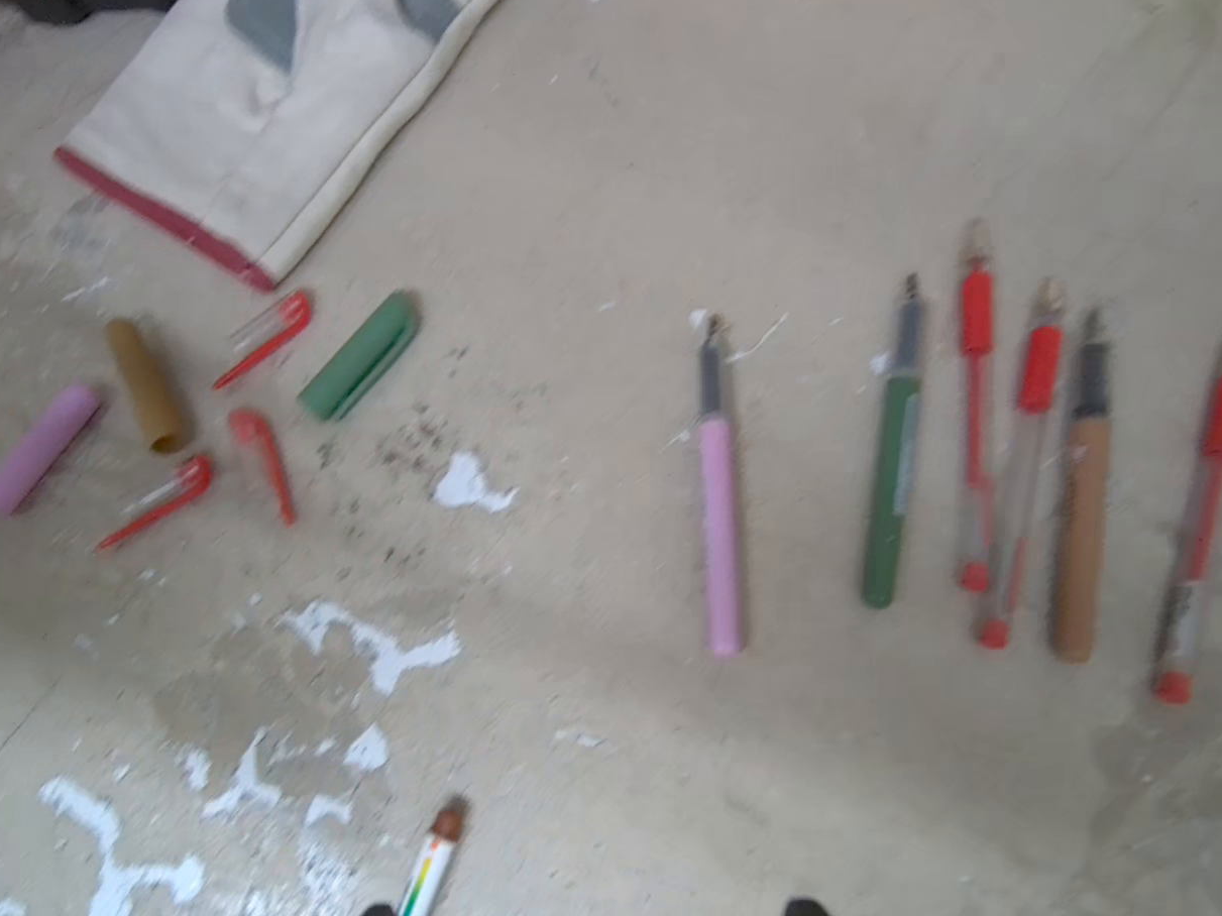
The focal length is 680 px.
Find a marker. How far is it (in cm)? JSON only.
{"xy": [904, 369], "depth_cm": 24.9}
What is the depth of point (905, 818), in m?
0.222
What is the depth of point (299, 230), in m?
0.283
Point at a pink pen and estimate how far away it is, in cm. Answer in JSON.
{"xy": [716, 432], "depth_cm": 24.8}
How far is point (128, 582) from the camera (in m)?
0.264
